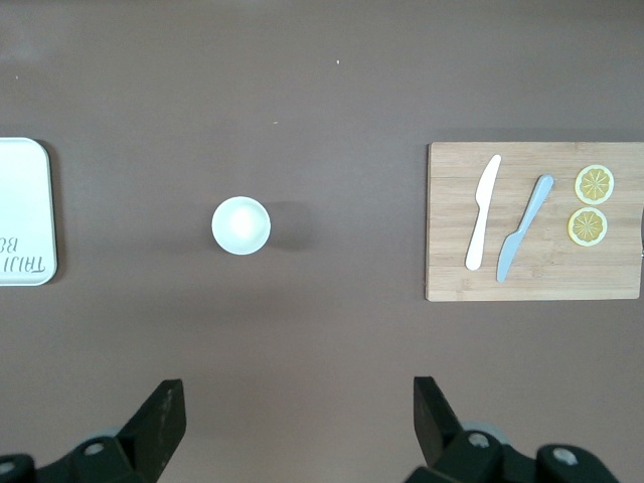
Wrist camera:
The camera is separated from the loose cup at (240, 225) by 509mm.
The loose cup at (240, 225) has a width of 76mm.
